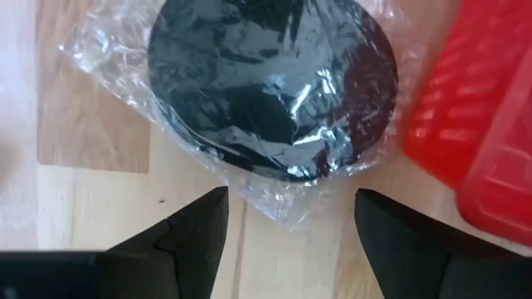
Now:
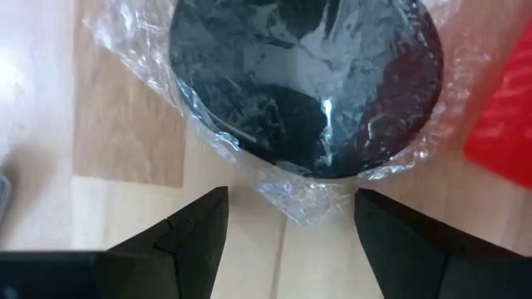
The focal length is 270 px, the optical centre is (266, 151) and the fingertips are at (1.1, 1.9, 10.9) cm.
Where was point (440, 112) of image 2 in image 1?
[395, 112]
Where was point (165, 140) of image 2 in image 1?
[130, 127]
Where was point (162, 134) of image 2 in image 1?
[127, 121]
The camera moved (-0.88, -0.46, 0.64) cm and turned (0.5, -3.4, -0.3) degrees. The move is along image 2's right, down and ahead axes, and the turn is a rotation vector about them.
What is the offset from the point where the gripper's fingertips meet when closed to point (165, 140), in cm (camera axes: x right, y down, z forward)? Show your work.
In image 1: (130, 127)
Lens distortion: small
Corrected for the turn = (130, 127) rotated by (-0.5, 3.4, 0.3) degrees = (150, 129)
Shift in x = 150 − 165 = -15 px
Pixels from centre = 150 − 266 = -116 px
Depth = (focal length × move right − pixels from centre × move ahead) ÷ shift = (270 × (-0.88) − (-116) × 0.64) ÷ (-15) = (-237.6 − (-74.24)) ÷ (-15) = -163.36 ÷ (-15) = 10.9 cm
Right of the camera = (x − centre x) × depth ÷ focal length = (165 − 266) × 10.9 ÷ 270 = -4.1 cm
Down from the camera = (y − centre y) × depth ÷ focal length = (140 − 151) × 10.9 ÷ 270 = -0.4 cm
Offset = (right, down, depth) − fingertips = (-4.1, -0.4, 10.9) − (1.1, 1.9, 10.9) = (-5.2, -2.3, 0.0) cm
Is that point where the fingertips would close? no
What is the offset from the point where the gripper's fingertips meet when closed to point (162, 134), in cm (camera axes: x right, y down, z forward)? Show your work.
In image 1: (127, 121)
Lens distortion: small
Corrected for the turn = (127, 121) rotated by (-0.5, 3.4, 0.3) degrees = (147, 124)
Shift in x = 147 − 162 = -15 px
Pixels from centre = 147 − 266 = -119 px
Depth = (focal length × move right − pixels from centre × move ahead) ÷ shift = (270 × (-0.88) − (-119) × 0.64) ÷ (-15) = (-237.6 − (-76.16)) ÷ (-15) = -161.44 ÷ (-15) = 10.8 cm
Right of the camera = (x − centre x) × depth ÷ focal length = (162 − 266) × 10.8 ÷ 270 = -4.2 cm
Down from the camera = (y − centre y) × depth ÷ focal length = (134 − 151) × 10.8 ÷ 270 = -0.7 cm
Offset = (right, down, depth) − fingertips = (-4.2, -0.7, 10.8) − (1.1, 1.9, 10.9) = (-5.3, -2.6, -0.1) cm
Is that point where the fingertips would close? no
